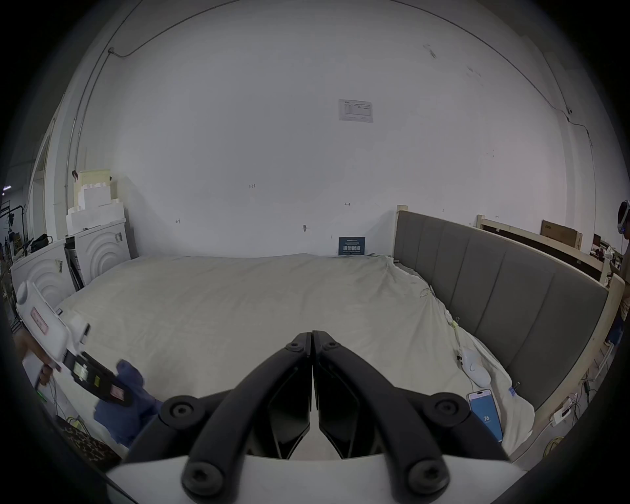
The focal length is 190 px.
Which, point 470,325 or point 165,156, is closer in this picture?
point 470,325

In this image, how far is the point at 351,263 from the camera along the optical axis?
40.56 inches

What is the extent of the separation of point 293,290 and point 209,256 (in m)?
0.863

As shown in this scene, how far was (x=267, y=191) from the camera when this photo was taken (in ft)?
3.702

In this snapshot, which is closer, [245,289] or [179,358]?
[179,358]

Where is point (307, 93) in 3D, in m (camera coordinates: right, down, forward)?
(-0.053, -1.038, 0.928)

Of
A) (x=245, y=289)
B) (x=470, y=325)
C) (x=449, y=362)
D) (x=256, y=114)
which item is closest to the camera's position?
(x=449, y=362)

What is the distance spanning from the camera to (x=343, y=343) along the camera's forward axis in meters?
0.466

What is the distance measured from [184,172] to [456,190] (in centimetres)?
204.3

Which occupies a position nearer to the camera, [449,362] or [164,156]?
[449,362]

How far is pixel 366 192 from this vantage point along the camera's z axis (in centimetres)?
113.5

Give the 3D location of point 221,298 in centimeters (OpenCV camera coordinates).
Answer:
(-37.0, 18.1, 66.5)

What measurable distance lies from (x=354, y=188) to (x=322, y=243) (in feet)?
1.370

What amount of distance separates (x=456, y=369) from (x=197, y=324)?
770mm

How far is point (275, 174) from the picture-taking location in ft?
3.602

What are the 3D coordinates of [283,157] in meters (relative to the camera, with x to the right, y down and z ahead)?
(-0.198, -0.595, 1.068)

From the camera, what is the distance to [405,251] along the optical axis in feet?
3.109

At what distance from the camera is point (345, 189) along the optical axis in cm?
113.2

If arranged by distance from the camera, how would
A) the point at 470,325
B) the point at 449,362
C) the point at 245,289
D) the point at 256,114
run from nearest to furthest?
the point at 449,362, the point at 470,325, the point at 245,289, the point at 256,114

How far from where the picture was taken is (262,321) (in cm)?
55.5

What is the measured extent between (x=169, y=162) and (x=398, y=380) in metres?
1.777

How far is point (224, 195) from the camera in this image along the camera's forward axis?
3.697ft

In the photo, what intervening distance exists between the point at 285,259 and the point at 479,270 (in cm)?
98.1
